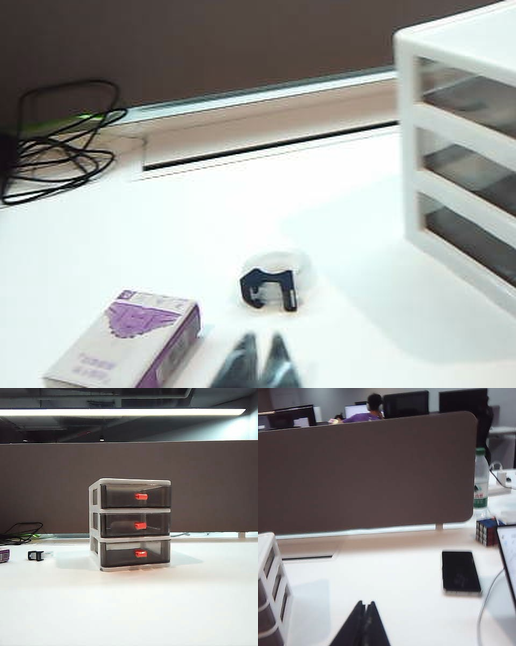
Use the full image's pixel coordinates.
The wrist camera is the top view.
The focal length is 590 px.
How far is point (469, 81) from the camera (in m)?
0.345
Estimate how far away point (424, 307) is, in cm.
37.5
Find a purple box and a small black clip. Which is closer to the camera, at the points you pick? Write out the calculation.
Purple box: pixel (123, 359), depth ≈ 31.9 cm
Small black clip: pixel (269, 287), depth ≈ 38.5 cm
Depths: 31.9 < 38.5
Closer to the camera: purple box
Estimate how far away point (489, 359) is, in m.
0.332
